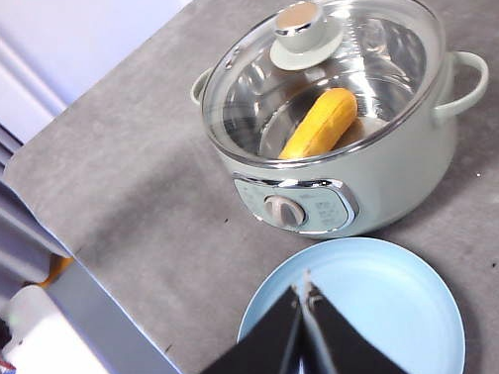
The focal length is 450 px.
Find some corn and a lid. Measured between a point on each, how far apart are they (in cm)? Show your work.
Corn: at (331, 114), depth ≈ 46.2 cm
Lid: at (372, 43), depth ≈ 48.5 cm
Gap in the image plane ≈ 9.4 cm
Depth gap = 48.5 - 46.2 = 2.3 cm
Straight-line distance = √(gap in the image plane² + depth gap²) = √(9.4² + 2.3²) = 9.7 cm
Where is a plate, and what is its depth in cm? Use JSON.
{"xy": [384, 289], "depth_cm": 41.7}
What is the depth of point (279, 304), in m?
0.114
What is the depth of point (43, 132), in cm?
79.1
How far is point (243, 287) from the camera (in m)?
0.475
